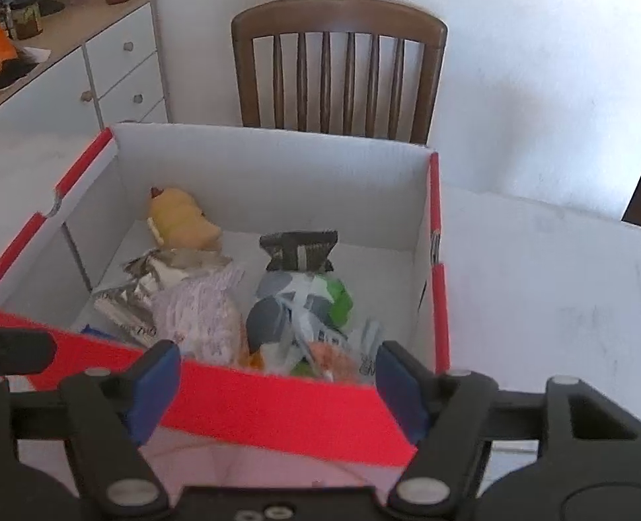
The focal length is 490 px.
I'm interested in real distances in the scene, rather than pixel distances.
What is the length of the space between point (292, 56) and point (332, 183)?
722 millimetres

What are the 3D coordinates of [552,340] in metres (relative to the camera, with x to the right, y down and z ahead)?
(0.192, 0.067, 0.371)

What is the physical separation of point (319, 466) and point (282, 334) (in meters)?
0.09

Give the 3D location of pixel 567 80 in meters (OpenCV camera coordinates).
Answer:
(0.575, -0.400, 0.976)

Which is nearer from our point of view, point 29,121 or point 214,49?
point 29,121

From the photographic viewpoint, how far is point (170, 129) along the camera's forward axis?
37.8 centimetres

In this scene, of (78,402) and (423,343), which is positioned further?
(423,343)

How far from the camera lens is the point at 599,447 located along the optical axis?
0.212 ft

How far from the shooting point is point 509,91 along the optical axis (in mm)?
1031

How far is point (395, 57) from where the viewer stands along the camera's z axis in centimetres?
99.4

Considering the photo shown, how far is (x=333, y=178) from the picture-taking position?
391 mm

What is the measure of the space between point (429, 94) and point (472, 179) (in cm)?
29.8

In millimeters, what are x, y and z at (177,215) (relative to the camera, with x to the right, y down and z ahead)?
(-116, -36, 389)

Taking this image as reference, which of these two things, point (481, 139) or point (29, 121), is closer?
point (29, 121)

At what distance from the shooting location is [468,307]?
1.293 feet

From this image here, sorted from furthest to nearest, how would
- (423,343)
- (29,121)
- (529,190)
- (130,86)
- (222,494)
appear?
(529,190) → (130,86) → (29,121) → (423,343) → (222,494)

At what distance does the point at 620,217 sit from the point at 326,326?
121.8cm

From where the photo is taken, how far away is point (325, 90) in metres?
1.06

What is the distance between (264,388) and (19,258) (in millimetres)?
188

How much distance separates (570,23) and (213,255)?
0.96 metres

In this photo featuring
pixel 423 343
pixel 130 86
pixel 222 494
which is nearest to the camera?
pixel 222 494

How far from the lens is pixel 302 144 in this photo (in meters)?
0.37

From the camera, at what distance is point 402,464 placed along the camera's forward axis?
0.966 feet
